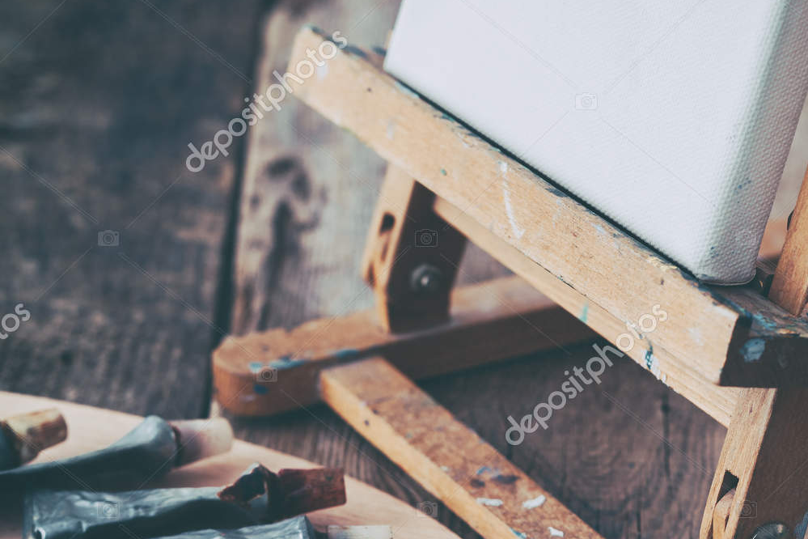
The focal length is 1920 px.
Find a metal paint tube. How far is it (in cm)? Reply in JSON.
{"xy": [176, 508], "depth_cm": 61.8}
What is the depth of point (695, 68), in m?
0.560
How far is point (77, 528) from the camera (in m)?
0.608
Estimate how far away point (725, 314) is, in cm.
54.1
